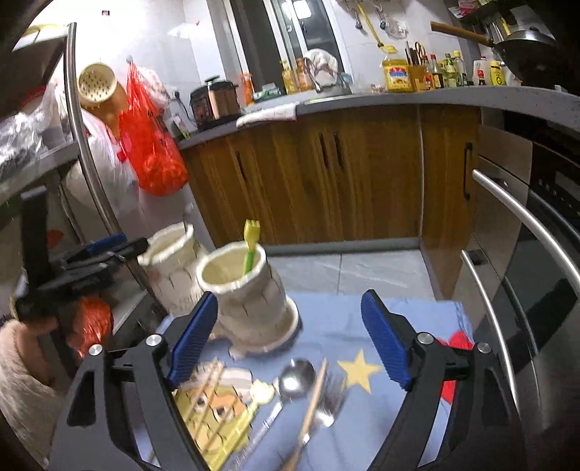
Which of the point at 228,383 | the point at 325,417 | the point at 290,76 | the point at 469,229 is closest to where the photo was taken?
the point at 325,417

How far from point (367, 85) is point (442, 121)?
2.460 ft

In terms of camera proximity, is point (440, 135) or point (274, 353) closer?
point (274, 353)

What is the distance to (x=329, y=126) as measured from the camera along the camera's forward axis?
33.14 inches

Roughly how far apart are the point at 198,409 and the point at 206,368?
6.3 cm

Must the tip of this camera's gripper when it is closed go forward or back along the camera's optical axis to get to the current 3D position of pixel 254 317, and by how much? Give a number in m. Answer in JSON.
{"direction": "forward", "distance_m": 0.090}

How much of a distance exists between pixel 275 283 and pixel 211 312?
0.444 ft

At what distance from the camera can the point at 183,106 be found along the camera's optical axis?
1.055 meters

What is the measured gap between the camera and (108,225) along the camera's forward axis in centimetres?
41.0

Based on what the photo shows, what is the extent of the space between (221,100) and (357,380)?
1278 mm

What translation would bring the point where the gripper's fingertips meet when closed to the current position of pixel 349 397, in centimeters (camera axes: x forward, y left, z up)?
(5.3, -6.3, -12.9)

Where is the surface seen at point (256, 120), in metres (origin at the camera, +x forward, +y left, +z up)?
(0.864, 0.135, 0.508)

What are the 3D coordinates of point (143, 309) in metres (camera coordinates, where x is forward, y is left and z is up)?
(0.483, 0.384, -0.190)

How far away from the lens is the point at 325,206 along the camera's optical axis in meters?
1.060

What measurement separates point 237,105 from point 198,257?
3.760ft

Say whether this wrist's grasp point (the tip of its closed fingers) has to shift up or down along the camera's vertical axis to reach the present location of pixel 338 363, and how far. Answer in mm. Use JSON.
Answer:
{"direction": "down", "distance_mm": 107}

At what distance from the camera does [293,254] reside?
127.9cm

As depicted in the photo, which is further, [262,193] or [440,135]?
[262,193]

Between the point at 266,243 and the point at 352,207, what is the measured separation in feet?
1.727

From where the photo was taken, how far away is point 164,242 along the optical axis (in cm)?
27.2

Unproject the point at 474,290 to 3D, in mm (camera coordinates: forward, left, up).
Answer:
(408, -475, -134)

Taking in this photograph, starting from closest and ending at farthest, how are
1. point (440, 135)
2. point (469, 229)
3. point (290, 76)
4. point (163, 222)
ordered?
point (469, 229)
point (440, 135)
point (163, 222)
point (290, 76)

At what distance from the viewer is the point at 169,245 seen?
27.5 centimetres

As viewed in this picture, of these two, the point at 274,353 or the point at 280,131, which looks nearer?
the point at 274,353

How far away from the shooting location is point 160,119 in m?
0.790

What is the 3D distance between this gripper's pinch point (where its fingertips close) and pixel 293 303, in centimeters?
17.3

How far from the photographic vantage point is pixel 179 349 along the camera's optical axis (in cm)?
7.0
